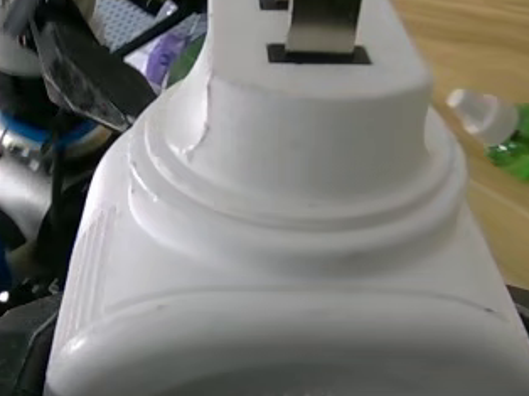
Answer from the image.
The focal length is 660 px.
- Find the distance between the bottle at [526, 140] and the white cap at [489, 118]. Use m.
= 0.033
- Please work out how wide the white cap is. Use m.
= 0.027
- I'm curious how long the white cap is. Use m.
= 0.048
